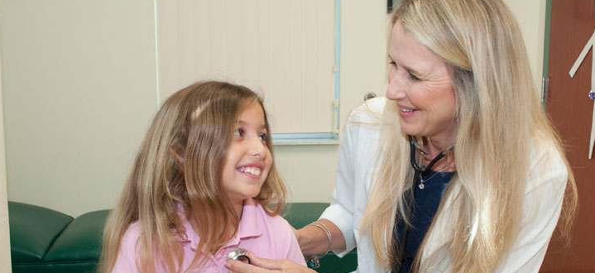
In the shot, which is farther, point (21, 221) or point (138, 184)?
point (21, 221)

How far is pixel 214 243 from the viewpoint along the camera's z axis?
3.39 feet

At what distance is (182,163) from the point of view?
1062 millimetres

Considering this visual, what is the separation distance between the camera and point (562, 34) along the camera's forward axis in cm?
250

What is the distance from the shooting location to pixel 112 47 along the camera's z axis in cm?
277

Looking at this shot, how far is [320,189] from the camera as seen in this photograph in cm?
302

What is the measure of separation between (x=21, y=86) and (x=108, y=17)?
622 millimetres

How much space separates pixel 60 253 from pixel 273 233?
134 centimetres

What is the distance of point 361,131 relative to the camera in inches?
52.4

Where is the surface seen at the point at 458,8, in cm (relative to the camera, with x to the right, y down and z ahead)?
(33, -26, 98)

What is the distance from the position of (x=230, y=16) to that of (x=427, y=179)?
6.40ft

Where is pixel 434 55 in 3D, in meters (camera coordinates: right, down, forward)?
(0.28, -0.17, 1.00)

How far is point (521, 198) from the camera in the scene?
3.29 feet

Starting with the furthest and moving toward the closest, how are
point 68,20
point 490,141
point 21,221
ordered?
point 68,20 > point 21,221 > point 490,141

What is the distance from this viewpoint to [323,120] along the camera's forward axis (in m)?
2.96

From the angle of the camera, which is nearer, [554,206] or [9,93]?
[554,206]

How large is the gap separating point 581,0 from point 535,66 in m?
0.59

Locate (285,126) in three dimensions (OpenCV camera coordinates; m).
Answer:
(-0.07, -0.06, 2.93)

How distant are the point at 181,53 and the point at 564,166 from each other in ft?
7.34

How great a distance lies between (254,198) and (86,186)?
1.98m

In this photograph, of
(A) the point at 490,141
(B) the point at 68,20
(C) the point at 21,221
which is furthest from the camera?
(B) the point at 68,20

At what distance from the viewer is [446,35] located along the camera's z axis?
3.23 feet

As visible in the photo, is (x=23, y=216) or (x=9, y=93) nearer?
(x=23, y=216)
